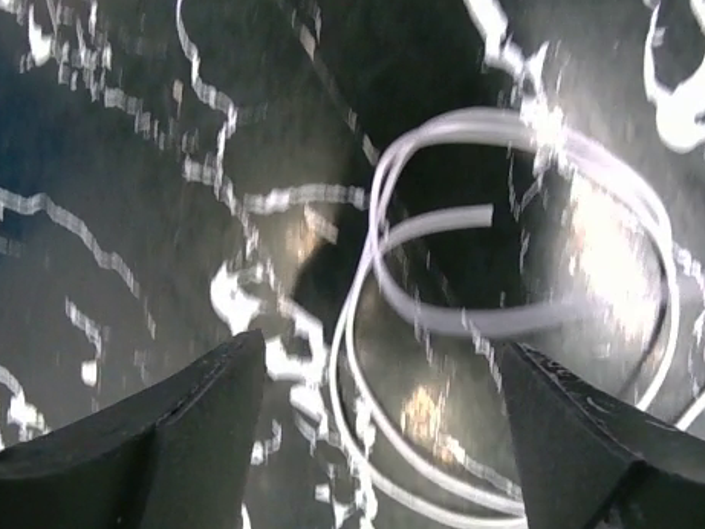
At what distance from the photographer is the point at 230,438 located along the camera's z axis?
120 mm

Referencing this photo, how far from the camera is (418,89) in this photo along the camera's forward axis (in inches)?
5.98

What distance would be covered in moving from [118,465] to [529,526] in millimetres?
83

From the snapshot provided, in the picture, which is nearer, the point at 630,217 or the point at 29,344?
the point at 630,217

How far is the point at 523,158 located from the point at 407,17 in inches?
1.80

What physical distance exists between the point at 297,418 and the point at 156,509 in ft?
0.335

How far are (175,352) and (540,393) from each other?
117mm

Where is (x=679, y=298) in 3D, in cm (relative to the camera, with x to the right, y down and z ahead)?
(8.8, 0.9, 15.3)

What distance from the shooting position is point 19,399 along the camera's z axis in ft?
0.659

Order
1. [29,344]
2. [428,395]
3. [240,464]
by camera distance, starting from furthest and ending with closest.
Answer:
1. [29,344]
2. [428,395]
3. [240,464]

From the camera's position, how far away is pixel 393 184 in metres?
0.159

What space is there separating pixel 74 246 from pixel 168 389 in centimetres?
9.5

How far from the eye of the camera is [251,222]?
0.170 meters

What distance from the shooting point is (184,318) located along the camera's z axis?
0.182m

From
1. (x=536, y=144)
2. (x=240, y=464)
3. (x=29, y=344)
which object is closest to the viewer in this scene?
(x=240, y=464)

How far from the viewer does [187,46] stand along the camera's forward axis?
160mm

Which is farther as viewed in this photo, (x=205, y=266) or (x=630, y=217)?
(x=205, y=266)

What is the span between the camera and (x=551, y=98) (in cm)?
14.7

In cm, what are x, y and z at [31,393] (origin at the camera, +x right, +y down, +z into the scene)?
(-10.4, 4.2, 19.9)

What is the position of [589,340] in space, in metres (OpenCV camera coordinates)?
(0.066, 0.021, 0.161)

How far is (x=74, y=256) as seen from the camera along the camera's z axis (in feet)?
0.600

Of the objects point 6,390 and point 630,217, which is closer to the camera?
point 630,217

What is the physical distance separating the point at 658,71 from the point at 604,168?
0.086 ft
